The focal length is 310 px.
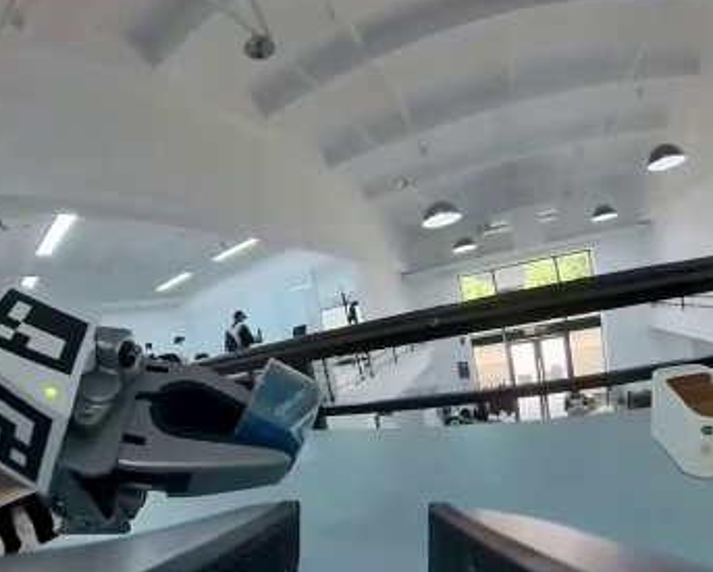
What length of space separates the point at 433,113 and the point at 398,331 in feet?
13.473

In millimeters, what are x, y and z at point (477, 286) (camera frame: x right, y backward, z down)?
(2482, -6287, -44)

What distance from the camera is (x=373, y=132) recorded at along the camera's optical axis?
13.833 feet

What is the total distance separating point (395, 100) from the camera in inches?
147.18

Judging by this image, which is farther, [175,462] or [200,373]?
[200,373]

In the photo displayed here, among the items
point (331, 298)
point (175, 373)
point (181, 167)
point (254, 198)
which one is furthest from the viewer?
point (331, 298)

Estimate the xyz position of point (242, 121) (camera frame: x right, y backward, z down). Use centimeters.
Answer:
(-123.6, -326.2, -184.4)

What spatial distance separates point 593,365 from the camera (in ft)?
17.367

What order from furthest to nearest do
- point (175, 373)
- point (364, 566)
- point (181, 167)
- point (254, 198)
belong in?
point (254, 198), point (181, 167), point (364, 566), point (175, 373)

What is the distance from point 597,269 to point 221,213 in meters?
6.534

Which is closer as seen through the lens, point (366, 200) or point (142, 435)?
point (142, 435)

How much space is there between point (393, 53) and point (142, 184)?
2753 millimetres

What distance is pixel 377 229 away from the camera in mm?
5814

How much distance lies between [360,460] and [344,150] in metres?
4.533

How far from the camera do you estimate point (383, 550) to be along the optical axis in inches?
11.55

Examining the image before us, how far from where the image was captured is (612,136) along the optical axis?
13.282 feet

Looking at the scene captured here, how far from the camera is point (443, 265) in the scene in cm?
642.4

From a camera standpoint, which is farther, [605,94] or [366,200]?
[366,200]

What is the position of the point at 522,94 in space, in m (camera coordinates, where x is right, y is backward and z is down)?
(2.118, -3.622, -2.548)

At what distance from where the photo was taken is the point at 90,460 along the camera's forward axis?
0.122 meters

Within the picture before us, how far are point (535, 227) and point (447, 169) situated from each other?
86.66 inches

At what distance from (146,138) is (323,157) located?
2.633 meters

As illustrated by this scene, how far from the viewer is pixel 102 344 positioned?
0.168m
